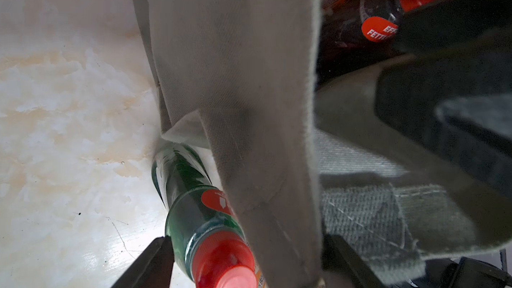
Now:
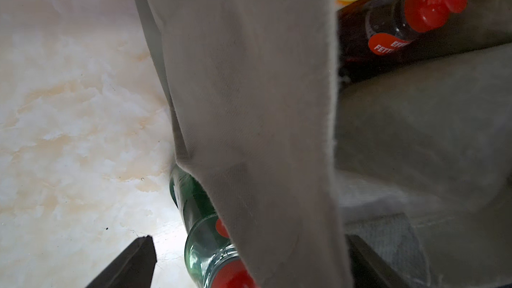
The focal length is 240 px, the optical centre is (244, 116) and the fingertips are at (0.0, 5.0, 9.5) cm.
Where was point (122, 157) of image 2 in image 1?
[103, 138]
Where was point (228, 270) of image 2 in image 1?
[214, 240]
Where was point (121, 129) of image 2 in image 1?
[103, 108]
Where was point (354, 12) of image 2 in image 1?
out of view
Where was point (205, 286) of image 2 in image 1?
[187, 259]
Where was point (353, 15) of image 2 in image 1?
[348, 1]
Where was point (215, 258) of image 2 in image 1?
[200, 231]
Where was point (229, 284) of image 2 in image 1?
[213, 253]
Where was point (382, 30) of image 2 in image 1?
[376, 14]
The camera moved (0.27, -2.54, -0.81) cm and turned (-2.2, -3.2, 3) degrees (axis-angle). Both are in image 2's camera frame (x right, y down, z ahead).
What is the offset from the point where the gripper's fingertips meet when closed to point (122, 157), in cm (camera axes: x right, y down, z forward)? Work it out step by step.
In image 1: (103, 138)
Lens distortion: small
Without the rotation = (103, 138) rotated by (2.2, 3.2, -3) degrees = (122, 135)
Parallax in y = 135 − 157 = -22 px
Pixels from centre = 135 − 116 = 19 px
Depth = (focal length × move down − pixels from centre × move ahead) / parallax = (240 × (-2.54) − 19 × (-0.81)) / (-22) = (-609.6 − (-15.39)) / (-22) = -594.21 / (-22) = 27.0 cm
Right of the camera ≈ -13.7 cm
Down from the camera ≈ 4.4 cm
From the fingertips = (right, down, depth) − fingertips = (-13.7, 4.4, 27.0) − (0.0, 5.0, 9.5) = (-13.7, -0.6, 17.5) cm
Between the fingers? no
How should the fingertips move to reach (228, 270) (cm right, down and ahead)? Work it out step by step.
In image 1: (214, 240)
Lens distortion: small
Without the rotation = (214, 240) rotated by (2.2, 3.2, -3) degrees = (234, 229)
Parallax in y = 229 − 270 = -41 px
Pixels from centre = 229 − 116 = 113 px
Depth = (focal length × move down − pixels from centre × move ahead) / parallax = (240 × (-2.54) − 113 × (-0.81)) / (-41) = (-609.6 − (-91.53)) / (-41) = -518.07 / (-41) = 12.6 cm
Right of the camera ≈ -0.8 cm
Down from the camera ≈ 7.6 cm
From the fingertips = (right, down, depth) − fingertips = (-0.8, 7.6, 12.6) − (0.0, 5.0, 9.5) = (-0.8, 2.6, 3.1) cm
Between the fingers? no
